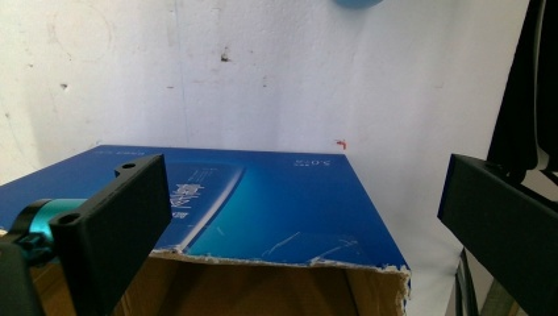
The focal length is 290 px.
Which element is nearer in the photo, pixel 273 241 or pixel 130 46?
pixel 273 241

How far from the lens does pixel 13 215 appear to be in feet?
0.511

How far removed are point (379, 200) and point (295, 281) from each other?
11.9cm

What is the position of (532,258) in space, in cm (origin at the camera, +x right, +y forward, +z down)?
(6.0, 6.7, 2.4)

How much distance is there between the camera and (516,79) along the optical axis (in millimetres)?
261

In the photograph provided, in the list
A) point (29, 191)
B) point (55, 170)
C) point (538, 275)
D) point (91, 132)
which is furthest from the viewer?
point (91, 132)

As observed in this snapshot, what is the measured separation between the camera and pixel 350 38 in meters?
0.248

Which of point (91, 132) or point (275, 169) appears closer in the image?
point (275, 169)

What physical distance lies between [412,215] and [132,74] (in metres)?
0.310

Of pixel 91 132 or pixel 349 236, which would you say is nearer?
pixel 349 236

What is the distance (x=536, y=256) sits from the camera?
0.066m

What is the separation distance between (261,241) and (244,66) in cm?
17.2

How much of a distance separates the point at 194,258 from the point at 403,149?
225mm

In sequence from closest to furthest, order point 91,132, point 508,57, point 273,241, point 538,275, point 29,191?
point 538,275 < point 273,241 < point 29,191 < point 508,57 < point 91,132

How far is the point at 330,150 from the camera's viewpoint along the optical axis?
11.02 inches

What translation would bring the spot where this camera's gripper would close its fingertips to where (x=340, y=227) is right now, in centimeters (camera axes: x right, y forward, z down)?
(2.4, 4.3, 3.0)

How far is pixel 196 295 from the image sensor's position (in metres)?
0.234

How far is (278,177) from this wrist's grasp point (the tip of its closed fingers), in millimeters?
107

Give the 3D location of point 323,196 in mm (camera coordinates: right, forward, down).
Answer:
(29, 191, 26)

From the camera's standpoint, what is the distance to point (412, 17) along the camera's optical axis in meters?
0.242

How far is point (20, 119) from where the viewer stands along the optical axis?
277mm

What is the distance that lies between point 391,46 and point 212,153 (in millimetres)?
187

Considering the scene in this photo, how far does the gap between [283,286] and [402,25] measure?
0.246 meters

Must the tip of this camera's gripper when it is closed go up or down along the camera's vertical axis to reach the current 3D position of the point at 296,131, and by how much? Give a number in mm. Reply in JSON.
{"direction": "up", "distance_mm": 33}

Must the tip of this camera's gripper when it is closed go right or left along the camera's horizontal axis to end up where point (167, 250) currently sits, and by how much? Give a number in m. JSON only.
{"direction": "left", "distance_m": 0.061}

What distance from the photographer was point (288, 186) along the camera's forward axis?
20.5 cm

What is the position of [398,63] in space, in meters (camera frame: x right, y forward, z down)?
(0.106, 0.254, -0.084)
